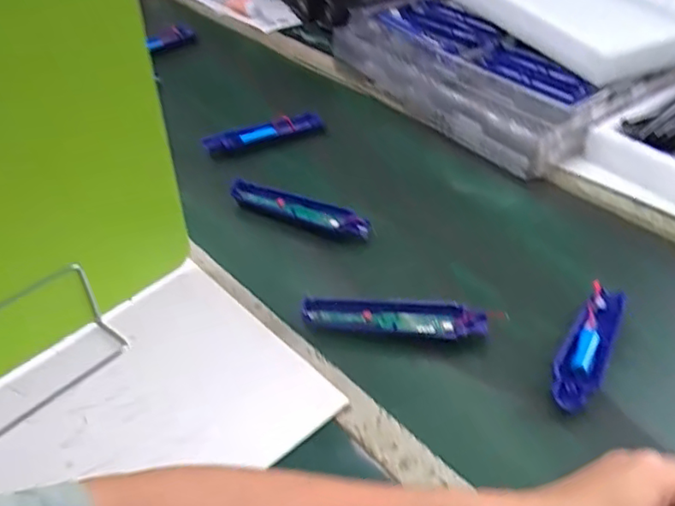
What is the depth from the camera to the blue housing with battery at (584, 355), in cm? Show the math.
Edge pixels: (620, 291), (560, 409)
Physical size across the view ≈ 12.1 cm
Apparent size = √((620 − 560)² + (409 − 291)²) = 132 px
Focal length ≈ 620 px
Distance = focal length × physical size / apparent size = 620 × 12.1 / 132 = 56.8 cm
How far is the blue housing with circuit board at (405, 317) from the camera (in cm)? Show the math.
Edge pixels: (301, 309), (487, 325)
Physical size across the view ≈ 17.7 cm
Apparent size = √((487 − 301)² + (325 − 309)²) = 187 px
Distance = focal length × physical size / apparent size = 620 × 17.7 / 187 = 58.7 cm
